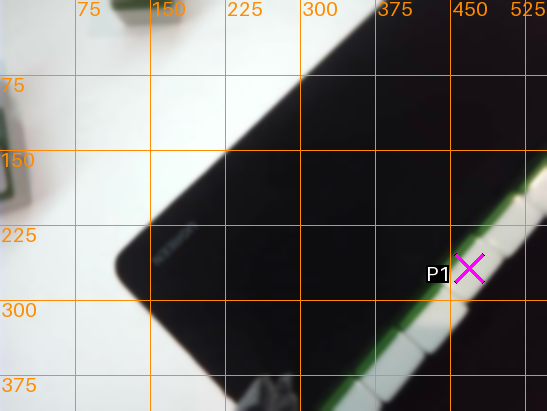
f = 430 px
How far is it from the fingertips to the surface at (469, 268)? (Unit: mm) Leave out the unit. 162
